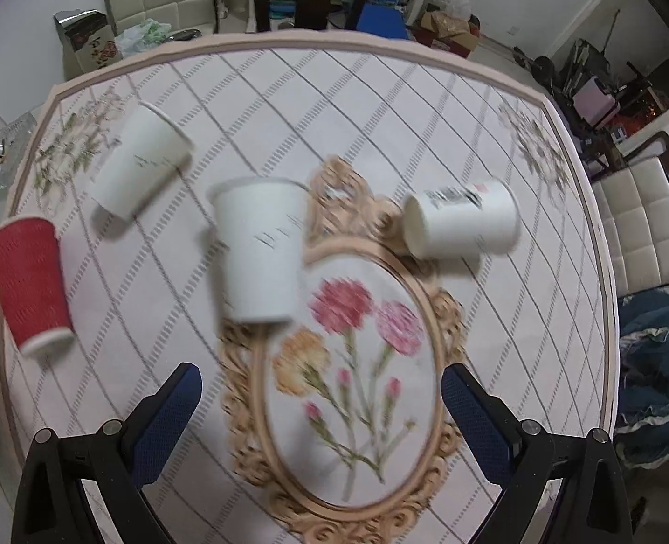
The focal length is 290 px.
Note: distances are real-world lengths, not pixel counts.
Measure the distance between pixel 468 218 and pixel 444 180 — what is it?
0.094 meters

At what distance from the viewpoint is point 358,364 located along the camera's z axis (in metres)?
0.227

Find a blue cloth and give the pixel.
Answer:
(659, 367)

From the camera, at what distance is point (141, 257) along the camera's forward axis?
214mm

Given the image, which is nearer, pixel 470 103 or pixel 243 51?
pixel 243 51

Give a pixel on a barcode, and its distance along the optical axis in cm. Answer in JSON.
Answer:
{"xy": [451, 197], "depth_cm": 20.9}

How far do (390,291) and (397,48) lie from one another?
0.358 m

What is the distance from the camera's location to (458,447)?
0.224 metres

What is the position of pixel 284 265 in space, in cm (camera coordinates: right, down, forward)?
(-3.1, -0.4, 17.9)

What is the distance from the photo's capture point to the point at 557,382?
0.850 ft

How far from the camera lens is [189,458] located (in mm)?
185

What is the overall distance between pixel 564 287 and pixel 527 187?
14.0 cm

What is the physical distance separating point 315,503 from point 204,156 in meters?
0.339

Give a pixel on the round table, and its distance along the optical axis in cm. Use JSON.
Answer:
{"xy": [417, 43], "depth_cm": 33.4}

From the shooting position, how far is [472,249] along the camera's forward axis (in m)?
0.220

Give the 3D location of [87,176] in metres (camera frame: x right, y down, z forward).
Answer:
(-0.270, -0.110, 0.217)

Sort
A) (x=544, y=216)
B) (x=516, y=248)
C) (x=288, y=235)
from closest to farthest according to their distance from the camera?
(x=288, y=235)
(x=516, y=248)
(x=544, y=216)

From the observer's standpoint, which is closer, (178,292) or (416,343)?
(178,292)

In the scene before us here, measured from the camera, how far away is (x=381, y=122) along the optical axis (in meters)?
0.283

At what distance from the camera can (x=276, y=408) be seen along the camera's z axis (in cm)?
20.8
